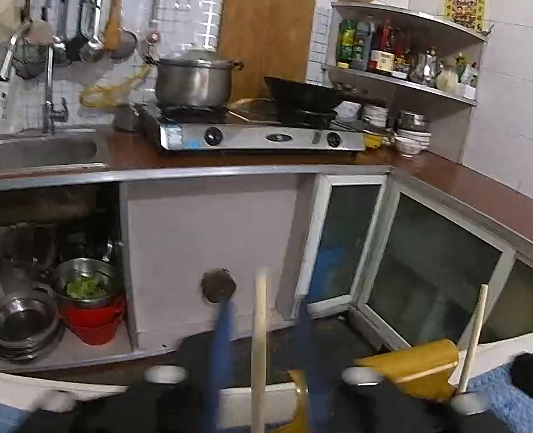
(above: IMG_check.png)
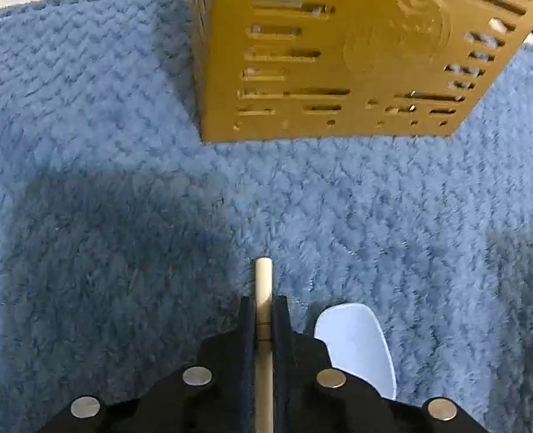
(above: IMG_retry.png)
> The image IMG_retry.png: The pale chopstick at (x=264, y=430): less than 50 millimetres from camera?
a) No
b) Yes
a)
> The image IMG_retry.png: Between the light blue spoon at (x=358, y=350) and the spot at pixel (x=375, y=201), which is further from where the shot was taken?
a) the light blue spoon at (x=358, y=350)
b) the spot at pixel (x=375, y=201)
b)
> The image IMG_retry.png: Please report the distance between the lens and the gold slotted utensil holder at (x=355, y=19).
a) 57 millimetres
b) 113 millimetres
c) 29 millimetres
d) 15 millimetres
b)
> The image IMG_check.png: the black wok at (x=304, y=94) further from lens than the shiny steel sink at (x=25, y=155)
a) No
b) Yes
b)
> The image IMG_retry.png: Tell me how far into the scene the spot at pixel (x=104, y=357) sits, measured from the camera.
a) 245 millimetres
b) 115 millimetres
b)
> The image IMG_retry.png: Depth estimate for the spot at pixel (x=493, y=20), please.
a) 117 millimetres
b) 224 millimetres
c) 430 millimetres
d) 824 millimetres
a)
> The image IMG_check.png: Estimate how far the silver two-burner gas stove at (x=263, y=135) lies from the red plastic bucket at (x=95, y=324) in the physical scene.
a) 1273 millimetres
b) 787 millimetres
b)
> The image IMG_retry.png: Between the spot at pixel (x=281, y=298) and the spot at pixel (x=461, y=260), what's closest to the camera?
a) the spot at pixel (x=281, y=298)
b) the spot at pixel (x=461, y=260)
a)
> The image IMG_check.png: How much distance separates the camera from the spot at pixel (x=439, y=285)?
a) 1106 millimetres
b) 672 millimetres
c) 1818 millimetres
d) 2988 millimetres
a)
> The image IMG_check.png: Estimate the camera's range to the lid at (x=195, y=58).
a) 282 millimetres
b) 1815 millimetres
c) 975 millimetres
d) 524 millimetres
c)
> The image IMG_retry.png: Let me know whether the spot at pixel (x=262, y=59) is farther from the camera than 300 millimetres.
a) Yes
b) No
b)
